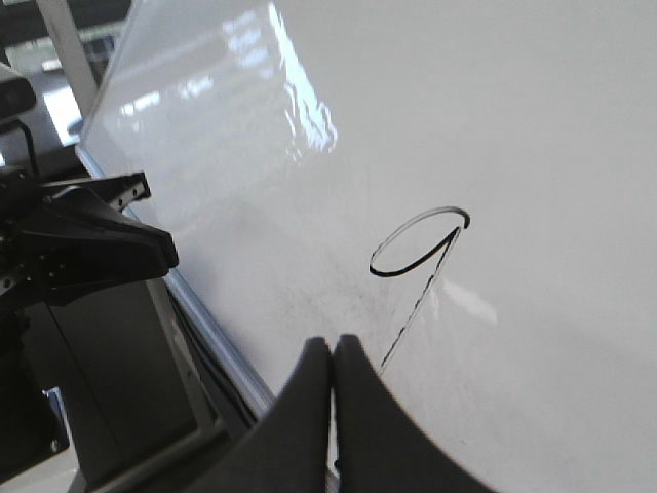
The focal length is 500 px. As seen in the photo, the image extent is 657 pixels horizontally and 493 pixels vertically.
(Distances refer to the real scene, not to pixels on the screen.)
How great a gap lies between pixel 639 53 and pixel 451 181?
106 millimetres

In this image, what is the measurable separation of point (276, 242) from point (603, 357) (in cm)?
24.9

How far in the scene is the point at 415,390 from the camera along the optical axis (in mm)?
272

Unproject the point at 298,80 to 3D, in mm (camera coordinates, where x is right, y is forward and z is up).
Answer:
(-29, 431, 133)

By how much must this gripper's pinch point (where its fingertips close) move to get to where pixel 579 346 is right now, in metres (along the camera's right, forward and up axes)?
(0.106, 0.102, -0.016)

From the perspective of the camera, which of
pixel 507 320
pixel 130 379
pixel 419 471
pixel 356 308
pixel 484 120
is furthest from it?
pixel 130 379

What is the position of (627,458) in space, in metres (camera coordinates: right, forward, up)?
(0.115, 0.197, -0.087)

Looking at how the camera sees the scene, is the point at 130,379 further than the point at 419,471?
Yes

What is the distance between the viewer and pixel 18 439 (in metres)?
0.44

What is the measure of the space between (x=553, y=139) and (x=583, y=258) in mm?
62

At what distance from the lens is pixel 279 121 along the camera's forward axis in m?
0.44

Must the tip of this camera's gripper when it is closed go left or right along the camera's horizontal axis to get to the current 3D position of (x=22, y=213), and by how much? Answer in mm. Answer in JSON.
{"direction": "left", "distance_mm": 163}

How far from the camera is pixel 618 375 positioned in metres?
0.21

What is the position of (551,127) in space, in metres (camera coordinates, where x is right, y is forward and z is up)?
(0.109, 0.252, 0.054)

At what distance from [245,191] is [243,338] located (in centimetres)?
13.4

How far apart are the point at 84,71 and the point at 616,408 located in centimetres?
91.7

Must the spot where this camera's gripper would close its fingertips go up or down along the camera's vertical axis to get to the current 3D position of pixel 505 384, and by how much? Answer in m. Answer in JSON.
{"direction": "down", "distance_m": 0.038}

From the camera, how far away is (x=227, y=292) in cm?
43.6

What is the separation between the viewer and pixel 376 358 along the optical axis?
296 millimetres

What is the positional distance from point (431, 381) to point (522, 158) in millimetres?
125

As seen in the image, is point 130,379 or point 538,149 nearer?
point 538,149

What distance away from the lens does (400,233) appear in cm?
30.7

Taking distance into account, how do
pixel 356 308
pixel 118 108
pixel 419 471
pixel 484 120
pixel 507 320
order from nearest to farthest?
pixel 419 471
pixel 507 320
pixel 484 120
pixel 356 308
pixel 118 108

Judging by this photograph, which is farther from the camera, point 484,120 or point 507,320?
point 484,120

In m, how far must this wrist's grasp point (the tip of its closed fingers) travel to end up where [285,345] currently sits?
0.25

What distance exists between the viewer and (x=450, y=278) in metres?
0.27

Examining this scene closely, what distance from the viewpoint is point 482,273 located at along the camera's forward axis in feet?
0.85
